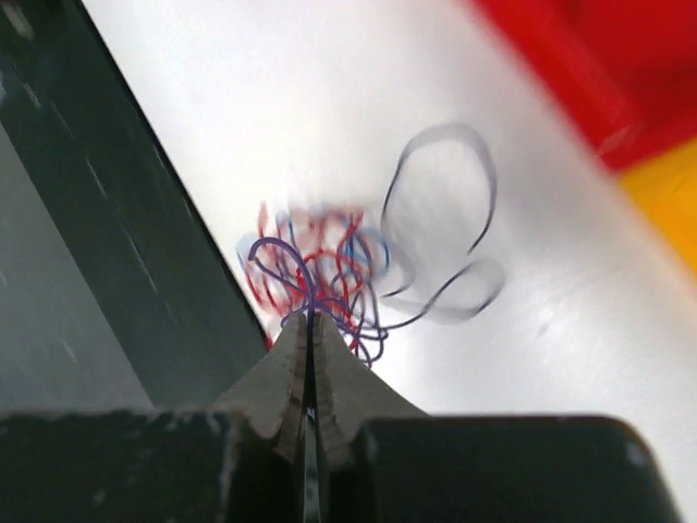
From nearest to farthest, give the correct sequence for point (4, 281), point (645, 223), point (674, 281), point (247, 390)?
point (247, 390), point (645, 223), point (674, 281), point (4, 281)

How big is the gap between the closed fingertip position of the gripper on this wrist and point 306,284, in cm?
18.4

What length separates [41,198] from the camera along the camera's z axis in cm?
39.6

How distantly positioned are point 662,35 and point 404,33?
0.134 metres

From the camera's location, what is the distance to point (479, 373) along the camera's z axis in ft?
1.001

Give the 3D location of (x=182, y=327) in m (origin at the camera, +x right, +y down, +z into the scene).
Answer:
(-0.135, 0.053, 0.371)

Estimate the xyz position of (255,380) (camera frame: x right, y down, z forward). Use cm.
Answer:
(-1.8, 2.3, 8.9)

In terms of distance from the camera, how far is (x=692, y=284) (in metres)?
0.241

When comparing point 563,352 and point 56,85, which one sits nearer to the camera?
point 563,352

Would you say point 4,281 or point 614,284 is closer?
point 614,284

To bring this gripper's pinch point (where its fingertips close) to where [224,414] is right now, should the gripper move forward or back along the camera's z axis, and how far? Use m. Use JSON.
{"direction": "back", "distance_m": 0.116}

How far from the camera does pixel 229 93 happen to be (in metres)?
0.328

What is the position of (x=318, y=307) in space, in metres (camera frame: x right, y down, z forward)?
(-0.022, 0.033, 0.332)

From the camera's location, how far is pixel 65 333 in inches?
16.22

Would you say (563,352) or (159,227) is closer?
(563,352)

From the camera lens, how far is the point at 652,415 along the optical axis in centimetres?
28.0

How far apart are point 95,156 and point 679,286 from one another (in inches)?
16.30

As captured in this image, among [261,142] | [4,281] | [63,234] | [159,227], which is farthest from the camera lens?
[4,281]

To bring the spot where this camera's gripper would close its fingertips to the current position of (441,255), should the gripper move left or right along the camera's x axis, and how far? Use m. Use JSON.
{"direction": "right", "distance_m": 0.070}

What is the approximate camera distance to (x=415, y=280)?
0.308 meters

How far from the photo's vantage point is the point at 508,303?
0.963ft

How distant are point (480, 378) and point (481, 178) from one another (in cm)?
12.6

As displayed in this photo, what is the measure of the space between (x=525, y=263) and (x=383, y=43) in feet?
0.523

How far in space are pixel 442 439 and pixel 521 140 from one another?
0.275 m

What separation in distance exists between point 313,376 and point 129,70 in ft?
1.139

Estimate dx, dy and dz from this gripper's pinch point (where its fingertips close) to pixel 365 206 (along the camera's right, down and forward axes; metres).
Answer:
(0.022, -0.055, 0.162)

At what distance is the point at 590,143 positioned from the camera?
0.239 m
